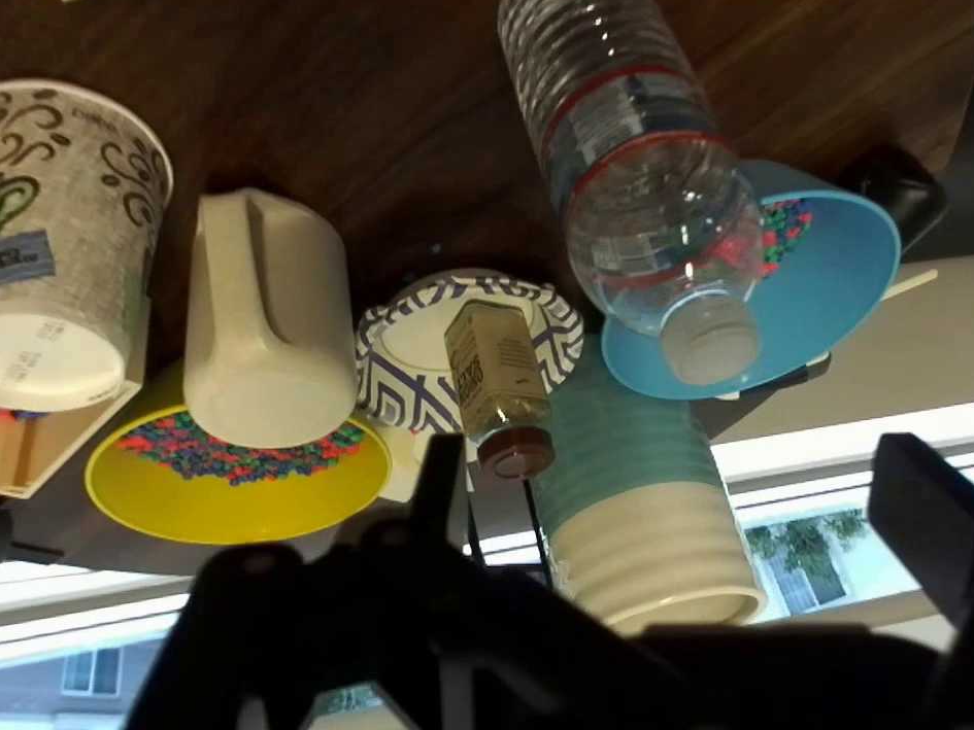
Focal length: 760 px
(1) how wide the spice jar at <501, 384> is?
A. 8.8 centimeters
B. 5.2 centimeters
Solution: B. 5.2 centimeters
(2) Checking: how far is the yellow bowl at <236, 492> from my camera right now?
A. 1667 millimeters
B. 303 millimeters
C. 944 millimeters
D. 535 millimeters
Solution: D. 535 millimeters
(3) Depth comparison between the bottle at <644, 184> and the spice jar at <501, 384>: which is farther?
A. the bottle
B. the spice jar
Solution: B. the spice jar
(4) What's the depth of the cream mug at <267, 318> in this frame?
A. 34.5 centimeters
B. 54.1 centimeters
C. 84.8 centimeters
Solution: A. 34.5 centimeters
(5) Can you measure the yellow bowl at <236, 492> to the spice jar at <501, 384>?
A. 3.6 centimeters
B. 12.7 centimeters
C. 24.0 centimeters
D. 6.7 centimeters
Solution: C. 24.0 centimeters
